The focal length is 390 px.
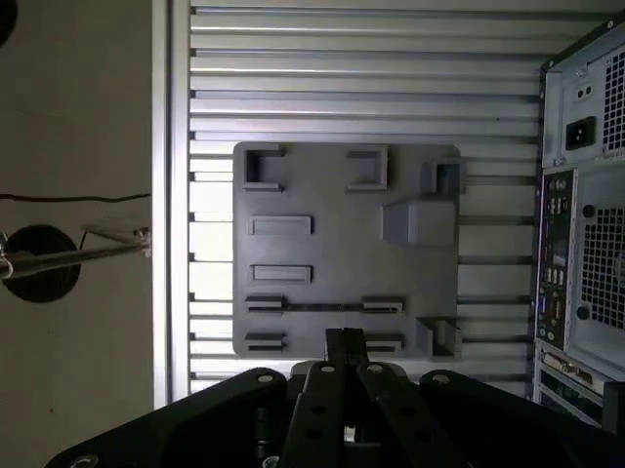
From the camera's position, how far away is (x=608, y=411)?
0.257m

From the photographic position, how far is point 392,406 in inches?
3.59

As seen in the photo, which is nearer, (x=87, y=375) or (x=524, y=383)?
(x=524, y=383)

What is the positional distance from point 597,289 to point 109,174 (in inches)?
47.18

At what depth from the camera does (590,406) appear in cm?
30.0

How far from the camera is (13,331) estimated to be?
3.782 ft

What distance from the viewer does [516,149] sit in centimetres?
37.2

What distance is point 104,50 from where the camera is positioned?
111.8 cm

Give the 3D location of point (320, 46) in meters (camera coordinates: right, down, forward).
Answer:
(0.007, -0.184, 0.368)

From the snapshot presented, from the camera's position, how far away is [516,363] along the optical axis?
383mm

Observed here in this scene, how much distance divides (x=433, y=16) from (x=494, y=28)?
60 mm

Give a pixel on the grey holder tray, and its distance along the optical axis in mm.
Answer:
(342,245), 368 mm

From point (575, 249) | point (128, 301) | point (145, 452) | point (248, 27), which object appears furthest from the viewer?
point (128, 301)

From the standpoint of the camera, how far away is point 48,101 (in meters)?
1.131

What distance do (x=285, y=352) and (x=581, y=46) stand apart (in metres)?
0.369

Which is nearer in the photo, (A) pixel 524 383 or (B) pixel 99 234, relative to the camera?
(A) pixel 524 383

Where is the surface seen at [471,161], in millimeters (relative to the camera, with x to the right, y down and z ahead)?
(153, -75, 373)

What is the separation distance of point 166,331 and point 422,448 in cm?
35.1
